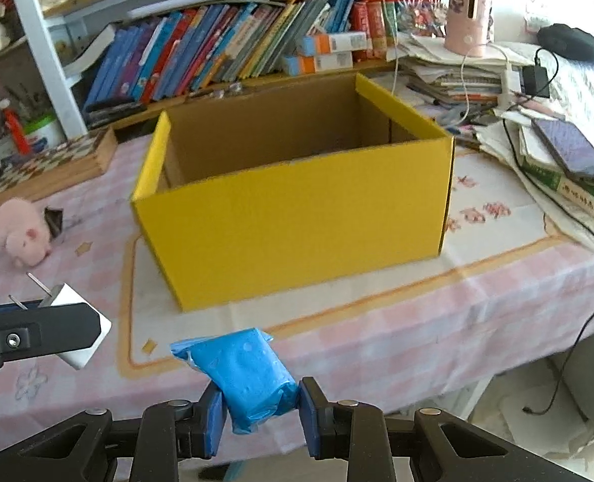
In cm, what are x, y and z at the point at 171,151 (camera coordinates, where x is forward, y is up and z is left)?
(40.2, 10.5, 13.9)

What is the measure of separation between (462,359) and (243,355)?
0.916 ft

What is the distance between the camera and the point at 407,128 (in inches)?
12.65

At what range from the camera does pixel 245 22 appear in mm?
698

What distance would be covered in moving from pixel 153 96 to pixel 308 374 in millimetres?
697

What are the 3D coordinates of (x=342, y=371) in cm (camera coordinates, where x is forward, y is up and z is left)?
(28.4, -10.3, -3.7)

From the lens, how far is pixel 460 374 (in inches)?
13.68

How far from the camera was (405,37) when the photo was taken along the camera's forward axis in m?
0.728

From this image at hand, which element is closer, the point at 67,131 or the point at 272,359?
the point at 272,359

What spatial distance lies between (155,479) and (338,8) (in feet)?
2.916

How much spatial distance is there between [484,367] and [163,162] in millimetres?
387

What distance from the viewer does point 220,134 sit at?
0.430 m

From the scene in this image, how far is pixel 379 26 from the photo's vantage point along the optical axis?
29.64 inches

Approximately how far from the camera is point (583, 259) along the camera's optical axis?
30.7cm

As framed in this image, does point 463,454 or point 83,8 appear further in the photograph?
point 83,8

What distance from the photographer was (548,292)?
0.992 feet

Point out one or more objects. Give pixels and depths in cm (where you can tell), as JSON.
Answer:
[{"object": "chessboard case", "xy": [50, 169], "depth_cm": 54.3}, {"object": "phone", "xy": [575, 149]}, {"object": "blue soft packet", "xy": [248, 375], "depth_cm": 12.4}, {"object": "white adapter", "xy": [81, 356]}, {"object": "yellow box", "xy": [298, 225], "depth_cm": 27.7}, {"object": "bookshelf", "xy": [212, 55], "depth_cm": 72.2}]

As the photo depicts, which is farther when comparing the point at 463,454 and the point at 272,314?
the point at 272,314
